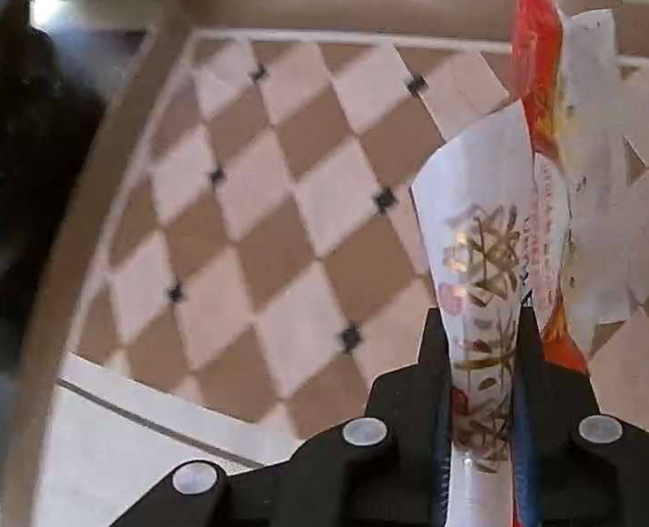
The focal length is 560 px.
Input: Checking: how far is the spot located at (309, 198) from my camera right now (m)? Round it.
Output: roughly 0.42 meters
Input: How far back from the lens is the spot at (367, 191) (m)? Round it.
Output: roughly 0.41 meters
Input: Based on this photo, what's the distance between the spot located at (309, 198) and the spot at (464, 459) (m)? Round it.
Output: roughly 0.33 meters
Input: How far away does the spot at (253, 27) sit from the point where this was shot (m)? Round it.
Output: roughly 0.51 meters
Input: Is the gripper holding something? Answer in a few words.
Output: Yes, it is holding something.
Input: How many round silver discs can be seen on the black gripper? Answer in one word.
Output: Three
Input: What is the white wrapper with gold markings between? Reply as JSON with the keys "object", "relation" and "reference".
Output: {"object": "white wrapper with gold markings", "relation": "between", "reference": "black gripper jaws"}
